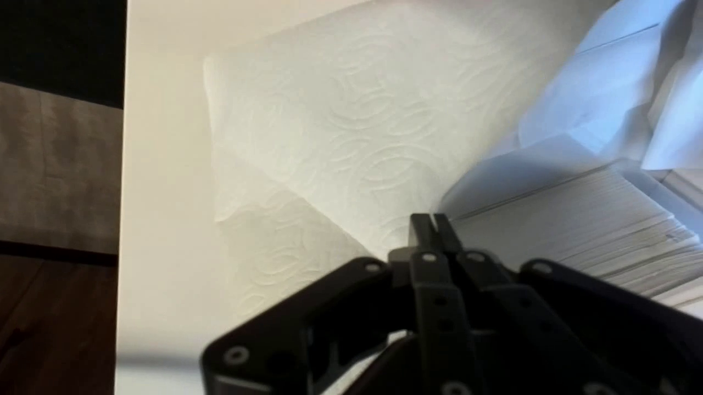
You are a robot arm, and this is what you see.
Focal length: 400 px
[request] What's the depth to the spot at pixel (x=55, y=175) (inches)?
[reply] ~51.1 inches.
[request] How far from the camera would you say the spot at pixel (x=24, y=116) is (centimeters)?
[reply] ~117.8 centimeters.
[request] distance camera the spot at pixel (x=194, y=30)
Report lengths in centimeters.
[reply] ~32.2 centimeters.
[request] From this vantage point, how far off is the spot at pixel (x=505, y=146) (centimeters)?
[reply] ~42.9 centimeters.
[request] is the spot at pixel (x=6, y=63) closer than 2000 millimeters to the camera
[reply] Yes.
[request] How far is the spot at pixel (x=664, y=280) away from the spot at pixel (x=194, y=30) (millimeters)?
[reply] ~444 millimeters.
